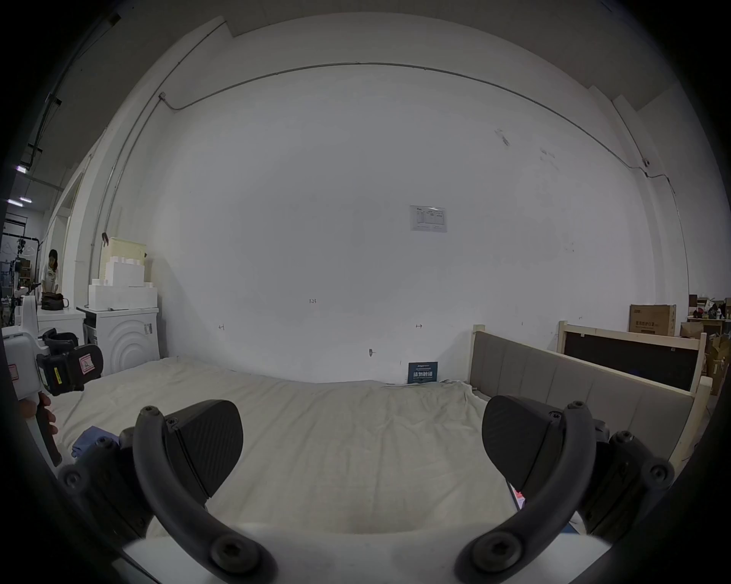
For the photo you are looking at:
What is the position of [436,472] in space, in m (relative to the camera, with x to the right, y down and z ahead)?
(0.194, 0.489, 0.435)

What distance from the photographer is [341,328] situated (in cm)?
119.6

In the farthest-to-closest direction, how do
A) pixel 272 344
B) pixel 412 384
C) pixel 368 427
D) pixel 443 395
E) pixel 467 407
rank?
pixel 272 344 → pixel 412 384 → pixel 443 395 → pixel 467 407 → pixel 368 427

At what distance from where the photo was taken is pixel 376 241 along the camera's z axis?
1208mm

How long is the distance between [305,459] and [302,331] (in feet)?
2.535

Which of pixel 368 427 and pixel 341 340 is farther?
pixel 341 340

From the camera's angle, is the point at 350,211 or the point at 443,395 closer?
the point at 443,395

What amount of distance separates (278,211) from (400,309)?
3.115 feet

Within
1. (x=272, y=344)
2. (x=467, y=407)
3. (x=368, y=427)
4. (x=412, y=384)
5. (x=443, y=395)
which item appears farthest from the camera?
(x=272, y=344)

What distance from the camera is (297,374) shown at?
46.68 inches

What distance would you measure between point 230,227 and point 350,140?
0.992 meters

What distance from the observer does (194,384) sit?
80.4 cm

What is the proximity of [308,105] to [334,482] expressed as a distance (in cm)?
213.4

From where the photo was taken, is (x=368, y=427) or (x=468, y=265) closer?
(x=368, y=427)

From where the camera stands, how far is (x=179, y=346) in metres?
1.196

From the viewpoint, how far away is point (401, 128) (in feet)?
4.008

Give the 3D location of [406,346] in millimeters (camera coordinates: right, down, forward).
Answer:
(231, 307, 1193)

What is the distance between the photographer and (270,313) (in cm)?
120.0

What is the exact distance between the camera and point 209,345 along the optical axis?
119.5 cm

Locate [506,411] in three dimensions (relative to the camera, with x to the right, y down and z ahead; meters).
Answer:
(0.058, 0.049, 0.068)

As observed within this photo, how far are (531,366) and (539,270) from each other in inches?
38.49

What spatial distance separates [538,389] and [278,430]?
894 millimetres

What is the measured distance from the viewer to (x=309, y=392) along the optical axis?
976mm
